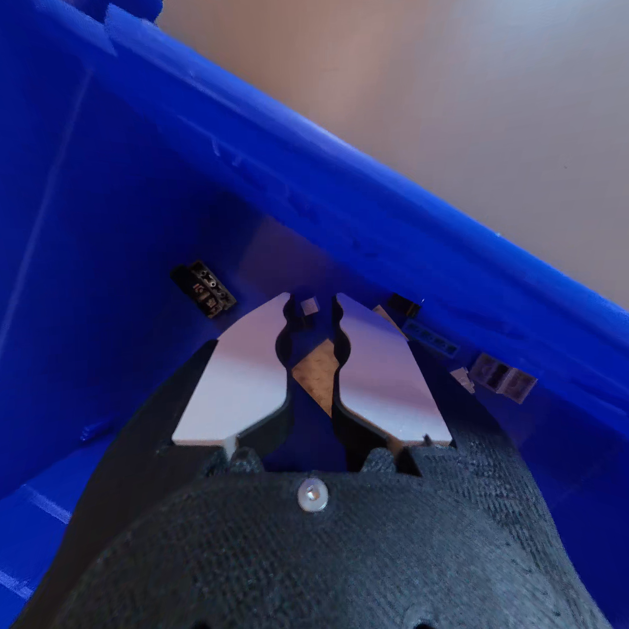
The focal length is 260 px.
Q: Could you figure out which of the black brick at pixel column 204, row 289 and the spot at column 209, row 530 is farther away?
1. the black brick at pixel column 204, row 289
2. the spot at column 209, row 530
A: 1. the black brick at pixel column 204, row 289
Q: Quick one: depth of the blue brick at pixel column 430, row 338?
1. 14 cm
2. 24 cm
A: 1. 14 cm
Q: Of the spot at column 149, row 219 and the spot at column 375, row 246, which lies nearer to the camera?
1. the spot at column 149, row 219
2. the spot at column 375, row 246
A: 2. the spot at column 375, row 246
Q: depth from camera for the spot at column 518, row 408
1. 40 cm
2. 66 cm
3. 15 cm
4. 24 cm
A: 3. 15 cm
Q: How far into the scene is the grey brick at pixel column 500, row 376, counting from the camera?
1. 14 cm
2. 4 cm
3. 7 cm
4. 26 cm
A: 1. 14 cm
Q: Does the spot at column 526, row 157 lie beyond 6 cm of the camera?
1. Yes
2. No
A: 1. Yes
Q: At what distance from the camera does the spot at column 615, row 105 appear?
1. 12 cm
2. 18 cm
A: 1. 12 cm
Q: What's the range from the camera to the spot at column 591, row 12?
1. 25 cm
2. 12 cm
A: 2. 12 cm
